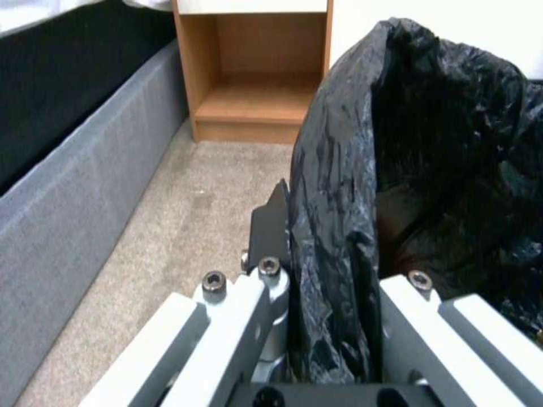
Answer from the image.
How far away from the viewer does the spot at pixel (419, 73) sit? Reply in plain English. 15.4 cm from the camera.
Checking: how far is the spot at pixel (259, 180) from my camera right now? Reply in plain English. It's roughly 71.8 cm from the lens.
How far apart are the spot at pixel (259, 180) and the spot at pixel (419, 73) in real space, point to point? Reply in plain English. I'd say 57.5 cm.
Is the spot at pixel (70, 56) nearer than 100 cm to the camera or not? yes
How distant is the spot at pixel (301, 278) from the spot at pixel (260, 81)? Reply in plain English. Approximately 92.7 cm.
